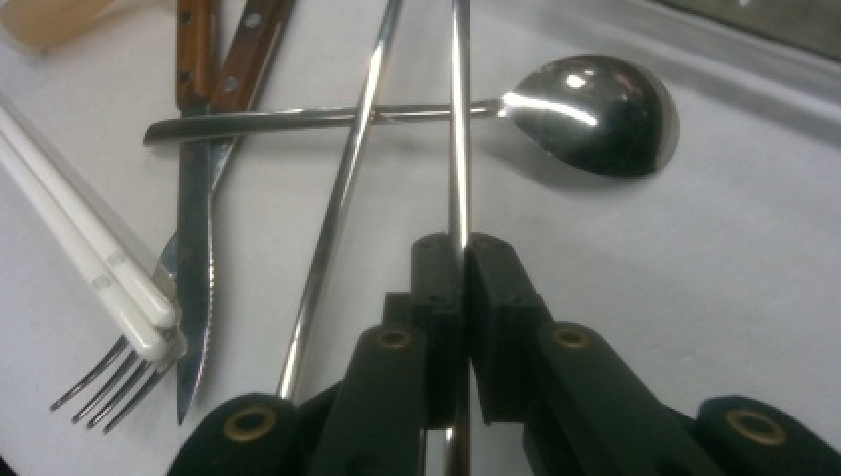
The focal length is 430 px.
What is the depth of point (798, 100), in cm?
12.4
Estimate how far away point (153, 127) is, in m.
0.156
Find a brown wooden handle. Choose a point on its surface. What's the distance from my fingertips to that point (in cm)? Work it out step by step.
Where the fingertips would meet: pixel (454, 263), depth ≈ 11.2 cm
Brown wooden handle: pixel (187, 46), depth ≈ 15.9 cm
Ahead = object depth − fingertip depth = 15.9 − 11.2 = 4.7 cm
Right of the fingertips ≈ -9.5 cm
Down from the fingertips ≈ -7.8 cm
Distance = √(ahead² + right² + down²) = √(4.7² + (-9.5)² + (-7.8)²) = 13.2 cm
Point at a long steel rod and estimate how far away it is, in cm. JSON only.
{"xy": [348, 167], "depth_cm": 14.4}
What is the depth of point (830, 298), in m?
0.111
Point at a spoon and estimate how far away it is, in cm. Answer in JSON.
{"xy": [592, 106], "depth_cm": 12.2}
